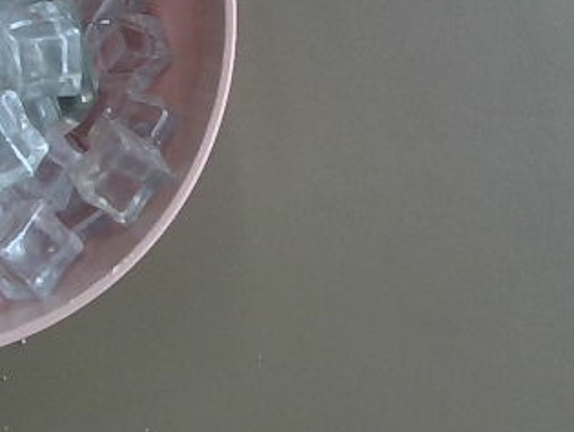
The surface at (370, 35) is how far from the surface at (334, 42)? Tell me briefly.
Somewhere around 1.6 centimeters.

Estimate depth: the surface at (334, 42). Tell me briefly.
Estimated at 34.7 centimeters.

Out of the surface at (370, 35) and the surface at (62, 61), which one is the farther away? Answer in a sentence.
I'd go with the surface at (370, 35).

depth from camera for the surface at (246, 314)
Tell me briefly.
34.9 centimeters, roughly.

From this vantage point, how far off is the surface at (381, 210)? Tell me briefly.
About 35.6 centimeters.

does the surface at (456, 70) sit further than 20 centimeters away from the lens
Yes

